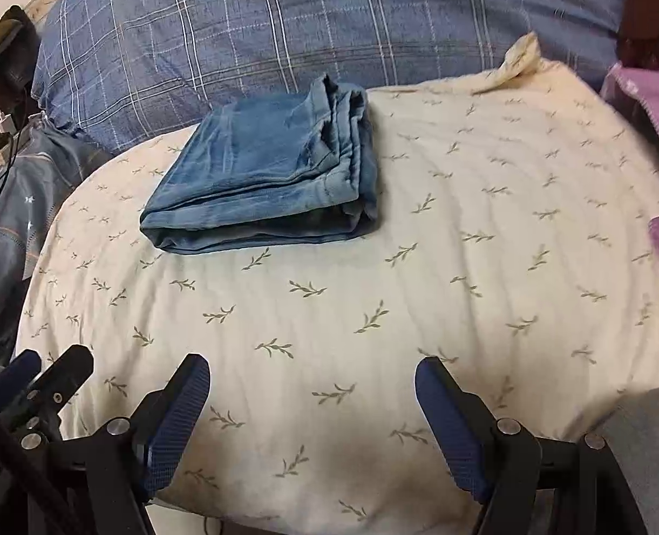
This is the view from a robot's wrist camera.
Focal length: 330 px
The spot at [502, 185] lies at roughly 26.3 cm from the camera.
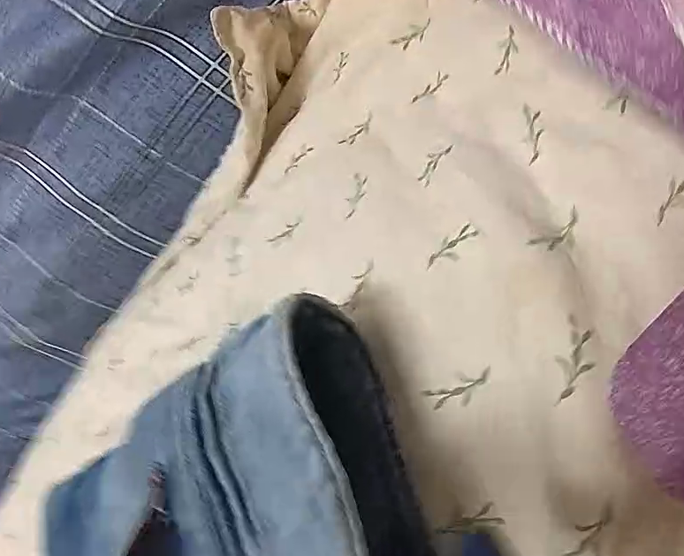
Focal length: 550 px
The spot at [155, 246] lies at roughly 44.8 cm from the camera.
